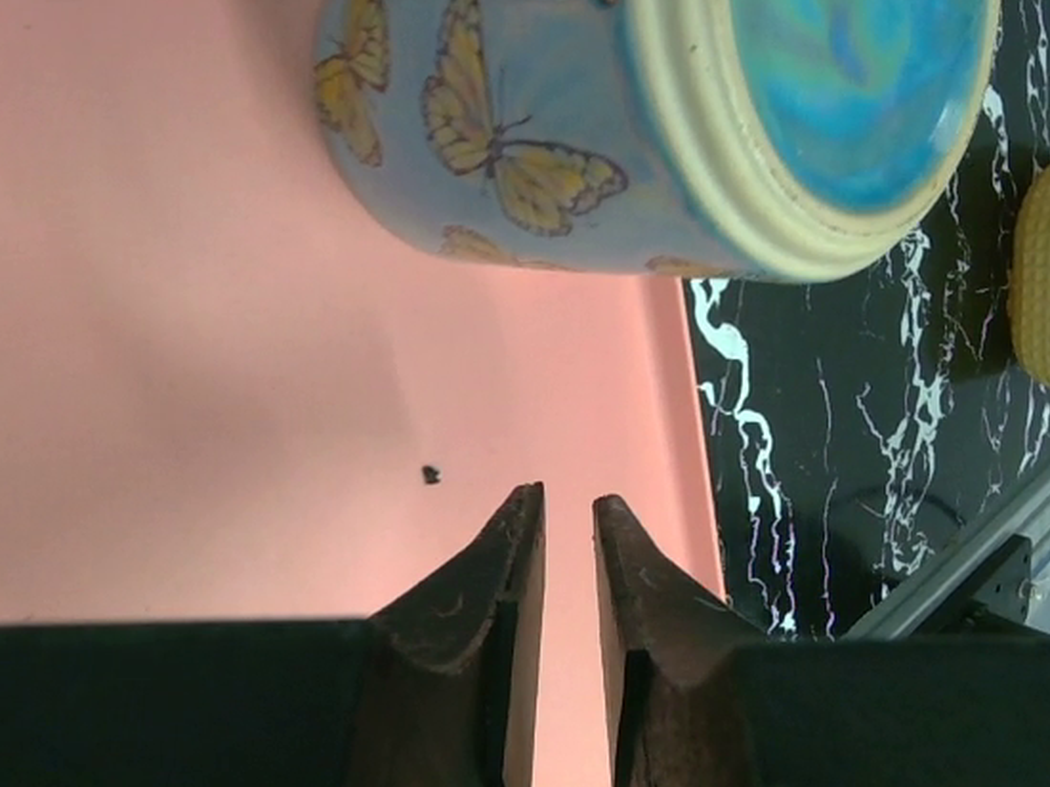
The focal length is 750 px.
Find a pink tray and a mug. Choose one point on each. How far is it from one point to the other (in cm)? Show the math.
Pink tray: pixel (222, 371), depth ≈ 16.6 cm
Mug: pixel (632, 109), depth ≈ 9.4 cm
Offset in the image plane ≈ 9.2 cm
Depth offset = 16.6 - 9.4 = 7.2 cm
Straight-line distance = √(offset in the image plane² + depth offset²) = √(9.2² + 7.2²) = 11.7 cm
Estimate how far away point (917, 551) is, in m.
0.404
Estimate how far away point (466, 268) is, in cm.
20.0
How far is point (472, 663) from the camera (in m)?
0.062
